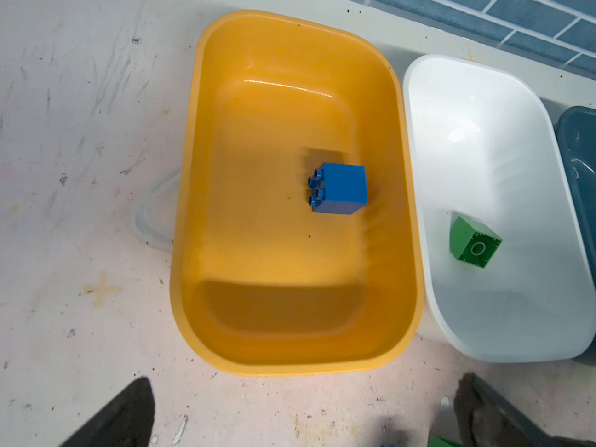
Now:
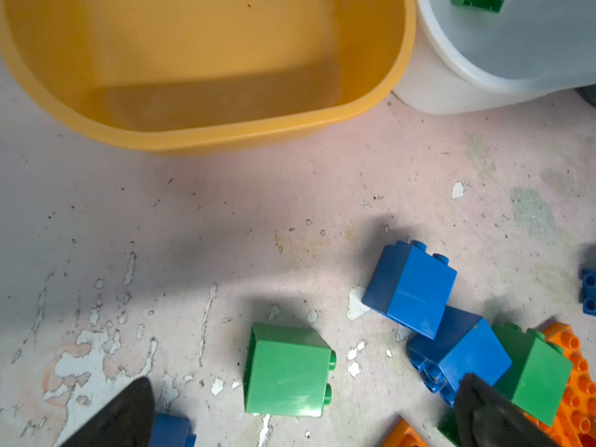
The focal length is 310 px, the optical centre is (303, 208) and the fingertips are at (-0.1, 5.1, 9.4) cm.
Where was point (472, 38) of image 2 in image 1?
[461, 293]
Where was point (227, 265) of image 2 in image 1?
[254, 441]
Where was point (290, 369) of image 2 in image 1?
out of view
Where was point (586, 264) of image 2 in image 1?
out of view
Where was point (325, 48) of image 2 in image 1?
[356, 276]
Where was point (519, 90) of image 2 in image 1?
[488, 359]
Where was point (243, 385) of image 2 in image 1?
out of view
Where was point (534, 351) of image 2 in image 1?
out of view
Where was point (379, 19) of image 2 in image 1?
[399, 284]
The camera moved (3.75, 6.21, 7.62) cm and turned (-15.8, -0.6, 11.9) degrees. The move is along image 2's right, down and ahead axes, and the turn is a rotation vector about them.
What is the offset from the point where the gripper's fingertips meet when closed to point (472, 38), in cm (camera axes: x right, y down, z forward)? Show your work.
Match in image 1: (461, 293)
Lens distortion: small, but non-square pixels can throw off triangulation
Depth ≈ 22.4 cm
Right of the camera ≈ 12.3 cm
Down from the camera ≈ -11.5 cm
Offset = (right, down, depth) − fingertips = (12.3, -11.5, 22.4) − (-0.1, 5.1, 9.4) = (12.4, -16.6, 13.0) cm
Between the fingers? no
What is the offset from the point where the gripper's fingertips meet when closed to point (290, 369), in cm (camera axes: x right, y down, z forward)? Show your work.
Match in image 1: out of view, so can't triangulate
Depth ≈ 14.9 cm
Right of the camera ≈ -0.6 cm
Down from the camera ≈ 7.2 cm
Offset = (right, down, depth) − fingertips = (-0.6, 7.2, 14.9) − (-0.1, 5.1, 9.4) = (-0.5, 2.1, 5.5) cm
Between the fingers? no
